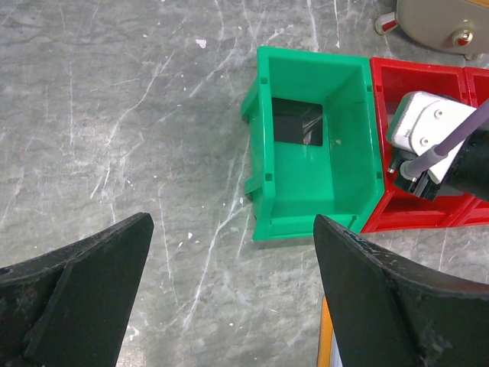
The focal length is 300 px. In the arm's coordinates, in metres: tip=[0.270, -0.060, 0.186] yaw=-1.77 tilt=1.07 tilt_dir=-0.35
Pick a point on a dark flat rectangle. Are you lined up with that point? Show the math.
Dark flat rectangle: pixel (298, 122)
Going straight down, the gripper lands at: (206, 232)
Error right in the image ≈ 0.106 m
Error up in the image ≈ 0.131 m
Image right, in the arm's axes = (cos(yaw), sin(yaw)) = (cos(-1.77), sin(-1.77)) = (-0.198, -0.980)
Image up, in the arm's axes = (-sin(yaw), cos(yaw)) = (0.980, -0.198)
Move = error right · image right + error up · image up = 0.106 · (-0.198, -0.980) + 0.131 · (0.980, -0.198) = (0.107, -0.130) m
Target = tip + move = (0.270, -0.060) + (0.107, -0.130) = (0.377, -0.190) m
Length of the move = √(0.107² + (-0.130)²) = 0.168 m
Lined up (within 0.02 m)? 0.168 ≥ 0.02, so no
